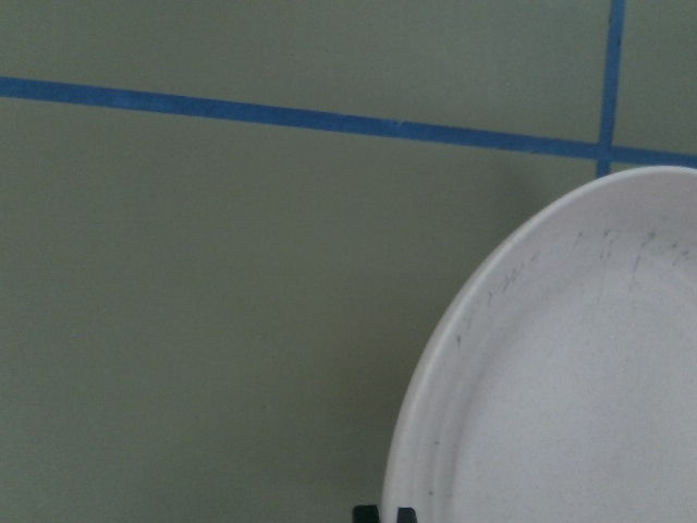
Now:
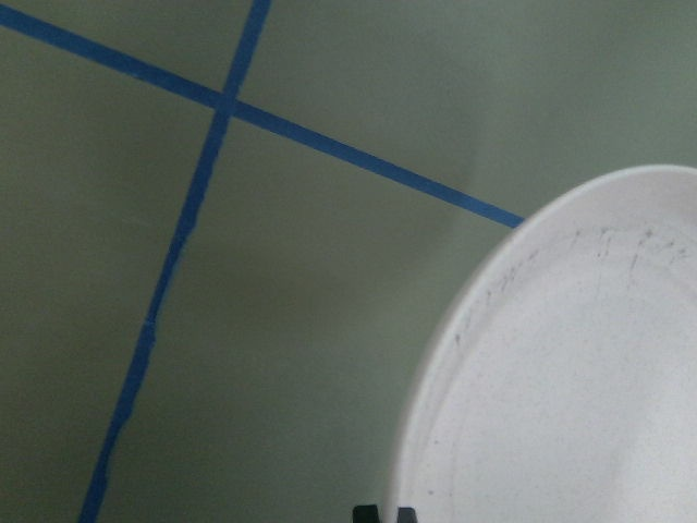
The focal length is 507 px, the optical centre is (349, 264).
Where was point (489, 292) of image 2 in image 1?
moved
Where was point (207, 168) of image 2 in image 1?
hidden
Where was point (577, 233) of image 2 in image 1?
moved
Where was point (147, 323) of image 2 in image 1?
hidden
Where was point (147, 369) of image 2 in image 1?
hidden
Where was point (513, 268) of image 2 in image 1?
moved
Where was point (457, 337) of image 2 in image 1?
moved
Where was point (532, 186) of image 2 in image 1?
out of view
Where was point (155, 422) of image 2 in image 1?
hidden
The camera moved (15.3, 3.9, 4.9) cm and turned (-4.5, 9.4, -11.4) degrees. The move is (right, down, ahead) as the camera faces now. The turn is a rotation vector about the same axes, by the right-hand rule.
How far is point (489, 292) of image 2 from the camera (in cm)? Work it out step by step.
In image 1: it moved, so can't triangulate
Depth by eye ≈ 17.6 cm
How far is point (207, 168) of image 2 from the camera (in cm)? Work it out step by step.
In image 1: hidden, so can't triangulate
Depth by eye ≈ 29.5 cm
